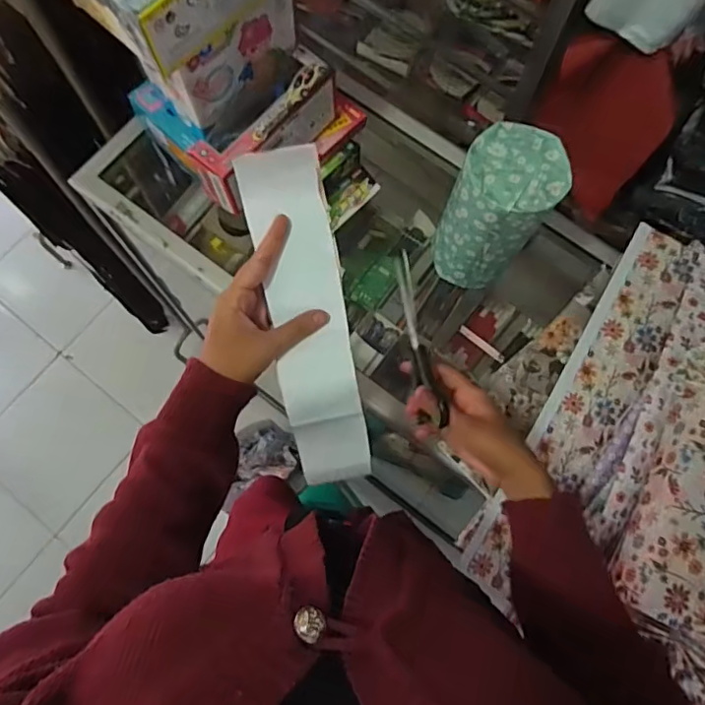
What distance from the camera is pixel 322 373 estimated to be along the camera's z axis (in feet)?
1.43

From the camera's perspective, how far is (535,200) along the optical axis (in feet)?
1.85

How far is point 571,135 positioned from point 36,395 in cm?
163.0

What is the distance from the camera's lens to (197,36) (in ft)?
1.80

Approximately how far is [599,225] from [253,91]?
3.276 feet

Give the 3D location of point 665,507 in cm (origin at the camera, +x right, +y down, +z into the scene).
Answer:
(32.9, 16.3, 59.3)

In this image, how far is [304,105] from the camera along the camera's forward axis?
655 mm

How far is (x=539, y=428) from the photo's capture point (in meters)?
0.67

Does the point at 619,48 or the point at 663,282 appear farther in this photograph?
the point at 619,48

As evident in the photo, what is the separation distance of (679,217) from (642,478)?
0.94 meters

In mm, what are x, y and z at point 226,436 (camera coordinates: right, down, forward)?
(-99, 66, 442)

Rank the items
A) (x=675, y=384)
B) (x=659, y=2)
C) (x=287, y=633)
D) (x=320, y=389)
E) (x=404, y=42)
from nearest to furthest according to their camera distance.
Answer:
(x=287, y=633) → (x=320, y=389) → (x=675, y=384) → (x=659, y=2) → (x=404, y=42)

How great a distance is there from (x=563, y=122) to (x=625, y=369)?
791mm

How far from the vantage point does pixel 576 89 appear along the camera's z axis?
120.0 centimetres

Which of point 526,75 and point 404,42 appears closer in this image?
point 526,75

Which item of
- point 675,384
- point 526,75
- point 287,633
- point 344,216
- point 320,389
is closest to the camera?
point 287,633

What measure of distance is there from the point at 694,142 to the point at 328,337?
116.1cm

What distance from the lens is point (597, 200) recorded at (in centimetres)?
134.1

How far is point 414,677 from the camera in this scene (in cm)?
23.2

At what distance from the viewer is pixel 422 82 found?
5.367 feet

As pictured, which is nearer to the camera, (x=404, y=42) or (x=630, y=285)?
(x=630, y=285)

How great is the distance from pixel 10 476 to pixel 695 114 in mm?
1990

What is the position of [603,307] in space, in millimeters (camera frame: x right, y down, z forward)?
(313, -56, 703)
